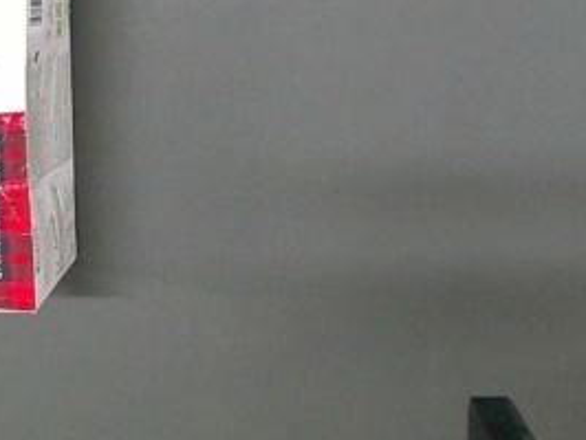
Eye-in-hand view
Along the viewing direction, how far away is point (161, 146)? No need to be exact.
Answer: 556 mm
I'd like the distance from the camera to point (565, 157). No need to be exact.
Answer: 563 mm
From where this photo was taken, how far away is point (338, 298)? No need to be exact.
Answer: 589 mm
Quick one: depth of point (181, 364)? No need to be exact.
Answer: 600 mm
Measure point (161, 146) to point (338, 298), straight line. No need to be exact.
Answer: 157 mm
